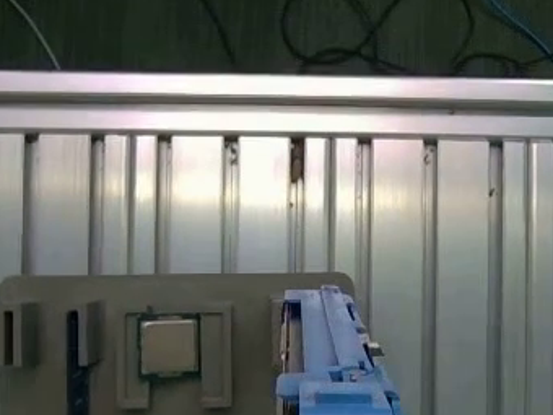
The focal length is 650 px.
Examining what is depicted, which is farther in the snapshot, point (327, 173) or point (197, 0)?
point (197, 0)

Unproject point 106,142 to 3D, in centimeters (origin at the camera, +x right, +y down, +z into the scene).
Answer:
(-10.2, -3.9, 39.3)

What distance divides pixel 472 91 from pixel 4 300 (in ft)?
0.997

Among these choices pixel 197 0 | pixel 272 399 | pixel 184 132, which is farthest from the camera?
pixel 197 0

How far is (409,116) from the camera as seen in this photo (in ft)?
1.287

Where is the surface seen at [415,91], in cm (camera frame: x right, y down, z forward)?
(8.4, -6.9, 39.2)

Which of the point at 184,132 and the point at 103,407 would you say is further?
the point at 184,132

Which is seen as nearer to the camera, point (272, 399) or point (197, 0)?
point (272, 399)

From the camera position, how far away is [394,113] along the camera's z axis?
0.393 m

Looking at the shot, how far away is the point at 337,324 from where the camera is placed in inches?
7.04

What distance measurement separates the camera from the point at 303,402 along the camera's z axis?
12.1cm

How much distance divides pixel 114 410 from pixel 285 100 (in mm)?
209

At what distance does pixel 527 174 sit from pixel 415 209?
0.237 ft

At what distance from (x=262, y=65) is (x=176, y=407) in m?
0.977

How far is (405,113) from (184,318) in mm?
179

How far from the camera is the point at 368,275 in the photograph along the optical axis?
385 millimetres

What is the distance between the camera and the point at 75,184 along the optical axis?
39.1 cm

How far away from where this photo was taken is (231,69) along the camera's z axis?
1.266 m

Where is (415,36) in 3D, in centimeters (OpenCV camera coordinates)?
(26.9, -32.8, 126.6)

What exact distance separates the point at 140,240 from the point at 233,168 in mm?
70

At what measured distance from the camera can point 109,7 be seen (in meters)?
1.280

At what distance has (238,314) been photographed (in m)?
0.373

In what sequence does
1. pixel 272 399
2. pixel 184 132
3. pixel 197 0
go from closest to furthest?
1. pixel 272 399
2. pixel 184 132
3. pixel 197 0
